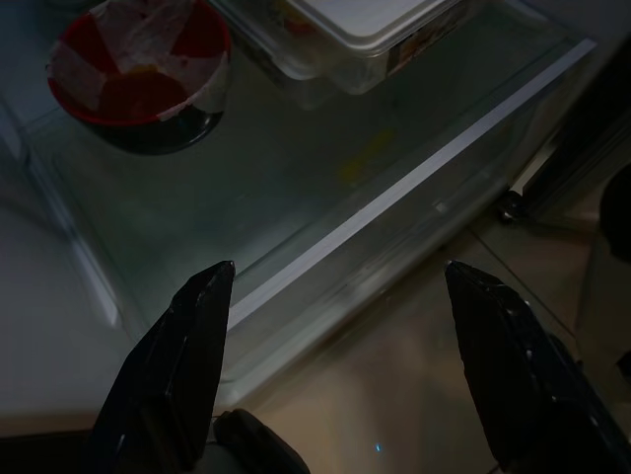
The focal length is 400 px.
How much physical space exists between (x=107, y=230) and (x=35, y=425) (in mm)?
165

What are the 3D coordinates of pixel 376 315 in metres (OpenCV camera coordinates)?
(0.078, 0.107, 0.556)

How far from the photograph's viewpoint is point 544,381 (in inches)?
2.60

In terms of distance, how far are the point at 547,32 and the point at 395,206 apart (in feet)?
0.681

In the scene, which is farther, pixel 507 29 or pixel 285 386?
pixel 285 386

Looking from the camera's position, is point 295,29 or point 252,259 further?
point 252,259

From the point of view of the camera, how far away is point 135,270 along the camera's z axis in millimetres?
294

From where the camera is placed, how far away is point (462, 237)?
0.585m

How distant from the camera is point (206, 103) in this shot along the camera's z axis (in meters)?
0.259

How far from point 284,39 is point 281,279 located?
156mm

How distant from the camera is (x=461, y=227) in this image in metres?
0.532

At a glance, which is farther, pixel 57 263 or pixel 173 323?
pixel 57 263

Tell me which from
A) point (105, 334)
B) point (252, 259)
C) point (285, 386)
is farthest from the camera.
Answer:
point (285, 386)

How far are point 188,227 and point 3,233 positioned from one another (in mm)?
118

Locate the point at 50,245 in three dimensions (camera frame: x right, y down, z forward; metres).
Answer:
(-0.174, 0.005, 0.257)

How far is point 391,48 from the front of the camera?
8.89 inches

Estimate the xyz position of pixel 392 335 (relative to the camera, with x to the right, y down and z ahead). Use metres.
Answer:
(0.100, 0.132, 0.546)

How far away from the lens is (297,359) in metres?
0.498

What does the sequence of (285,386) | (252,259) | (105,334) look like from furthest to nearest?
(285,386) → (252,259) → (105,334)

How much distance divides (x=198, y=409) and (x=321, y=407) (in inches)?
18.25

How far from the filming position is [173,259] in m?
0.304

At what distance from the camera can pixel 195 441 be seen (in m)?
0.078

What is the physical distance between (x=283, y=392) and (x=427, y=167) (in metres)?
0.357
